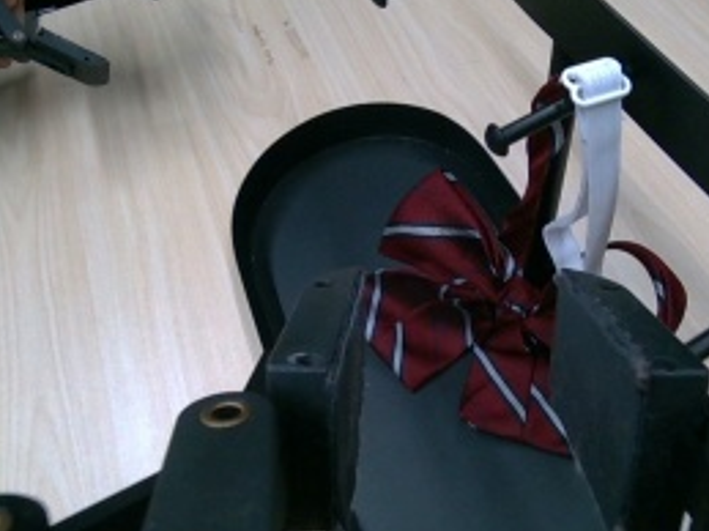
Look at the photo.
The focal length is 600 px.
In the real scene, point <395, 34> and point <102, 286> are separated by 27 centimetres, point to point.
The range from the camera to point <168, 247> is 38 centimetres.
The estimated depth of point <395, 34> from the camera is 45 centimetres.
